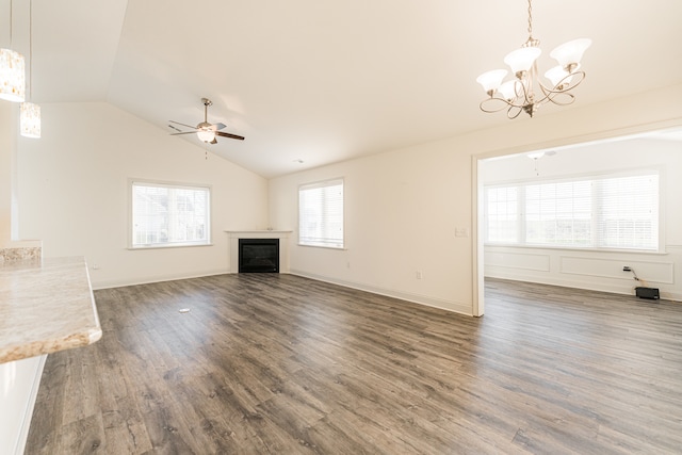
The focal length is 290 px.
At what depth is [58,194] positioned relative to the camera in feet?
17.0

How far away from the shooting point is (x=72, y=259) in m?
2.36

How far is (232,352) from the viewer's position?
289 centimetres

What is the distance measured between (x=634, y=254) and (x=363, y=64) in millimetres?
5757

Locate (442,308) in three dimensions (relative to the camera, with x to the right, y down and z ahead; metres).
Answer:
(1.53, 1.21, 4.29)

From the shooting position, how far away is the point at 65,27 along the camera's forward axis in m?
3.21

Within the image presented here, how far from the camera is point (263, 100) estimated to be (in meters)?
4.23

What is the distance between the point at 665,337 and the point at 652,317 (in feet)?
2.96

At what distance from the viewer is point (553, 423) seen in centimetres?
187

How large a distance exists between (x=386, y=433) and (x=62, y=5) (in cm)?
478

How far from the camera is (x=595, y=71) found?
2.67 meters

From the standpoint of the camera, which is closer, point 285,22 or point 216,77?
point 285,22

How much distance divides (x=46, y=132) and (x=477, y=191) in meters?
7.31

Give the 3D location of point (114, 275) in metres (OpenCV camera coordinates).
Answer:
(-4.54, 0.96, 5.73)

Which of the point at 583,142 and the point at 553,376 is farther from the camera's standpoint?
the point at 583,142

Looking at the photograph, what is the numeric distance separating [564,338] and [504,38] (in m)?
3.16

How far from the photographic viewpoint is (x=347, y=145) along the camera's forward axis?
16.7 ft

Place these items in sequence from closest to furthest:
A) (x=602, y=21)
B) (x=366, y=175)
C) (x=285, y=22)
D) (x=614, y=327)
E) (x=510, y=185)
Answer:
(x=602, y=21)
(x=285, y=22)
(x=614, y=327)
(x=366, y=175)
(x=510, y=185)

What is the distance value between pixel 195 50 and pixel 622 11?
409 cm

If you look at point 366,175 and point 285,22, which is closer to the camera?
point 285,22

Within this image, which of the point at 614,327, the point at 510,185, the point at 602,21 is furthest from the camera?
the point at 510,185

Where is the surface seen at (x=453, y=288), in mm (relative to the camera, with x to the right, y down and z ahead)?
(1643, 888, 4176)

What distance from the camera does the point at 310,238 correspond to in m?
6.84
